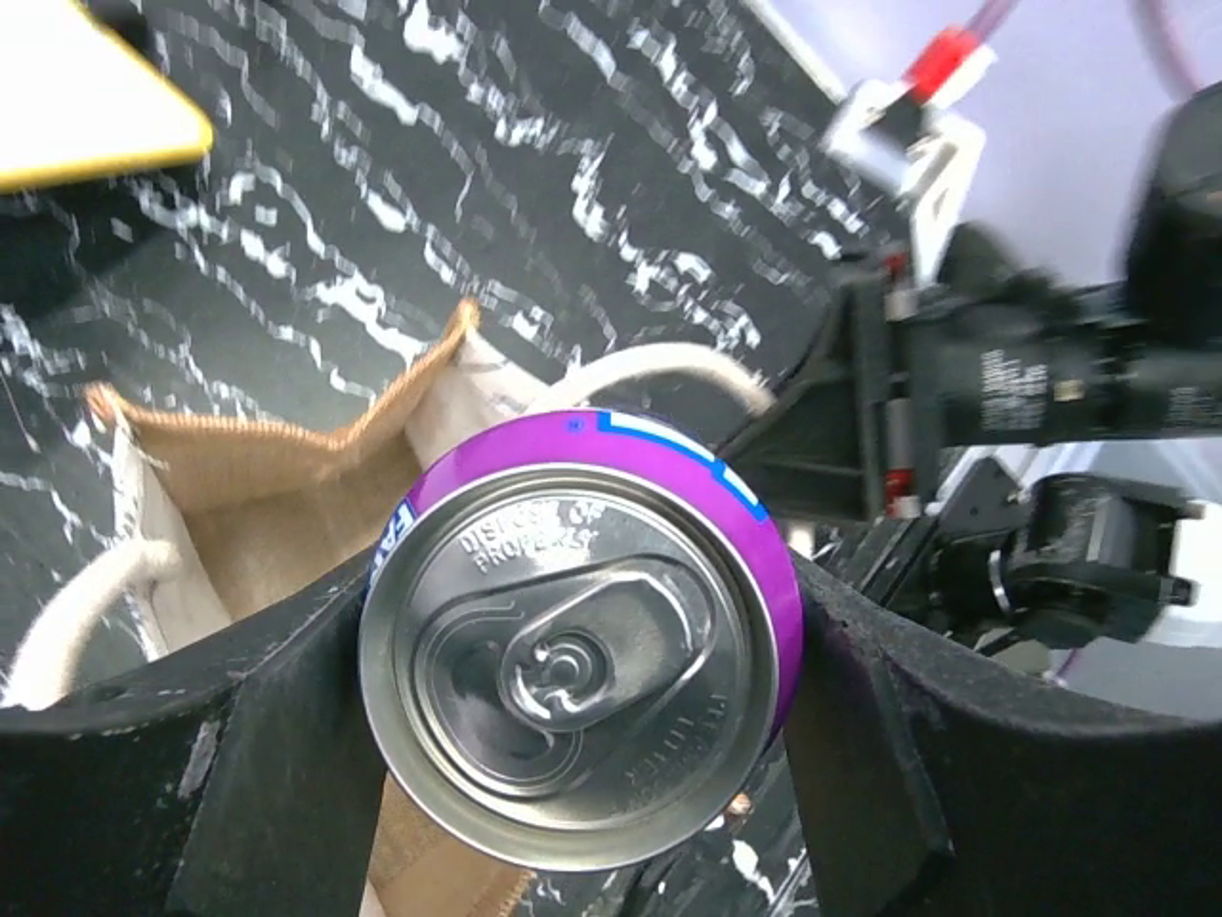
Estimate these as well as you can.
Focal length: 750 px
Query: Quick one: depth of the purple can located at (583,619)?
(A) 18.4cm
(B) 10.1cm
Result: B
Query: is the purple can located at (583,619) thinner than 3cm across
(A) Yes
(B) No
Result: B
